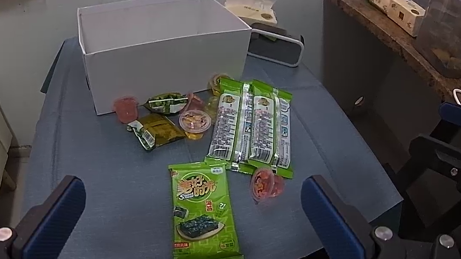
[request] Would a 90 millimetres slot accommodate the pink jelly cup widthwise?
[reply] yes
